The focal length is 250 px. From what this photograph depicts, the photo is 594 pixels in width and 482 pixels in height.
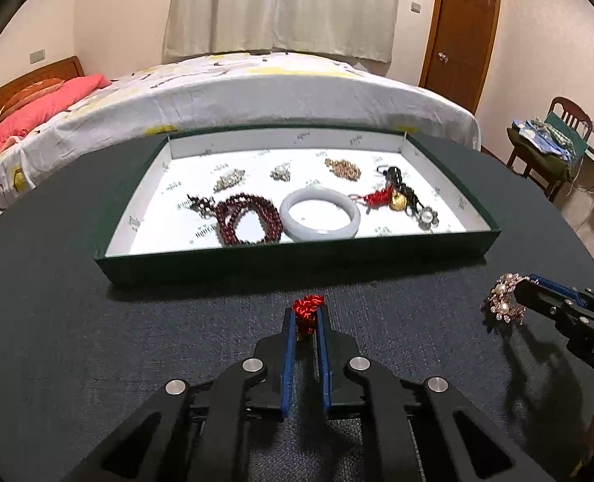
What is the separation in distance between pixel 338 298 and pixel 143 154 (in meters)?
0.373

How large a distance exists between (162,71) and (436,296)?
4.489 feet

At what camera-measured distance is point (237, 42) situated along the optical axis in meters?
1.287

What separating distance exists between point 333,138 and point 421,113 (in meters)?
0.371

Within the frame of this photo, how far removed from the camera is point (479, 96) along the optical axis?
1.729 m

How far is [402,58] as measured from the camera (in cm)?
152.7

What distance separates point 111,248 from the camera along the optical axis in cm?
14.9

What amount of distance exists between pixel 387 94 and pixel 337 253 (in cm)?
50.6

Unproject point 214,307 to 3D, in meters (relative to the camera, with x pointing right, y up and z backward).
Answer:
(-0.053, -0.042, -0.151)

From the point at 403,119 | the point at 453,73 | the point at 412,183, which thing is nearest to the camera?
the point at 412,183

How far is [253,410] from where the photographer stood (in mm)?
62

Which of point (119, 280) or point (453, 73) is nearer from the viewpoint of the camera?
point (119, 280)

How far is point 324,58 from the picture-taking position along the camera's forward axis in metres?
1.344

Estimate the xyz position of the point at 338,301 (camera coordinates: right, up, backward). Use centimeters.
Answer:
(2.7, -4.0, -15.9)

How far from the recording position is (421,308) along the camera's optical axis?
0.515 feet

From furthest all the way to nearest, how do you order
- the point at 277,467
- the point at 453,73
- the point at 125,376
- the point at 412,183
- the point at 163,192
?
the point at 453,73 > the point at 412,183 > the point at 163,192 > the point at 125,376 > the point at 277,467

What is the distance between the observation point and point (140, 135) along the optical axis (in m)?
0.438

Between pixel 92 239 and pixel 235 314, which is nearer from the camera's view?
pixel 235 314

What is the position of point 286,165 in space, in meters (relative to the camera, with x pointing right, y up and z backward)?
(-0.012, 0.086, -0.281)

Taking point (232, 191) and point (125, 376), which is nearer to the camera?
point (125, 376)

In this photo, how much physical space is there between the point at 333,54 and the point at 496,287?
1.920m

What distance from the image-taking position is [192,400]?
63 mm

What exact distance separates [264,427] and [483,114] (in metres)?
2.944
